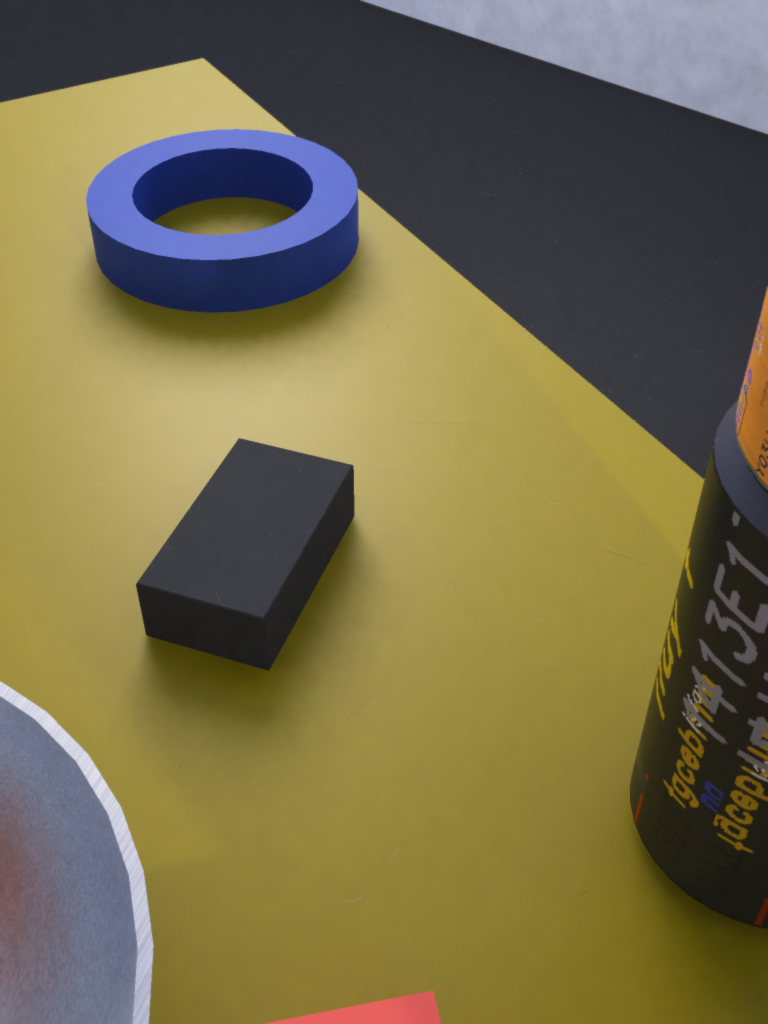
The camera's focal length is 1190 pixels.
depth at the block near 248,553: 0.345 meters
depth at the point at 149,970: 0.227 meters
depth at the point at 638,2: 2.573 meters
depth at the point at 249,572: 0.339 meters
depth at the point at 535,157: 2.449 meters
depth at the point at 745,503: 0.218 meters
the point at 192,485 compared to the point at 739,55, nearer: The point at 192,485
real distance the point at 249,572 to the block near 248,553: 0.008 meters
